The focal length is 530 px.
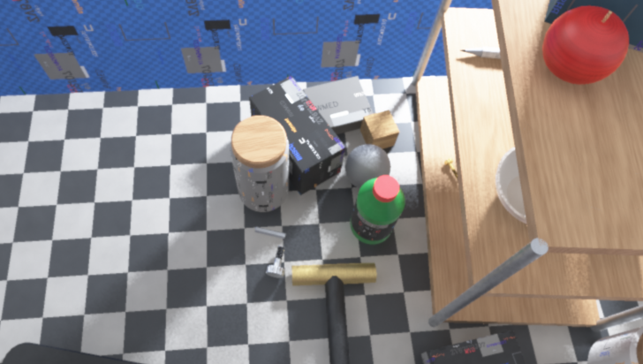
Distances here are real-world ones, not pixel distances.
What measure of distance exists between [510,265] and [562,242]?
5.1 cm

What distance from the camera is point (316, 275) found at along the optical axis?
0.693m

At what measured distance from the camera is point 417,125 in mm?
828

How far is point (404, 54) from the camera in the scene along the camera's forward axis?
4.039 feet

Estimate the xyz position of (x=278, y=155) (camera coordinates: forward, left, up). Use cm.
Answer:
(62.3, 5.0, 3.0)

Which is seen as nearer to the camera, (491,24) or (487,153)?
(487,153)

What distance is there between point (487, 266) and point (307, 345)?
0.254m

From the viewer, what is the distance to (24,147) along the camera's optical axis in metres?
0.772

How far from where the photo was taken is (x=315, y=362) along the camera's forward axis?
0.673 m

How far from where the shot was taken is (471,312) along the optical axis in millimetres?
697

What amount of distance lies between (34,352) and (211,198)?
0.962 ft

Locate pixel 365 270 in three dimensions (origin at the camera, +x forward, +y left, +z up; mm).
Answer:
(699, -57, -116)

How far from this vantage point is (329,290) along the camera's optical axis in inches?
27.15

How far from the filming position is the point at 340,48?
1.189 m

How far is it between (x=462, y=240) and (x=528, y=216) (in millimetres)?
311

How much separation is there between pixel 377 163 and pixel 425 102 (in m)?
0.164

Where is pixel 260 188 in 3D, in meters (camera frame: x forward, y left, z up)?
(0.674, 0.078, -0.008)

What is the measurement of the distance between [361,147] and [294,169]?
0.100 m

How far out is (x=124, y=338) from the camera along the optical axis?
66.9cm
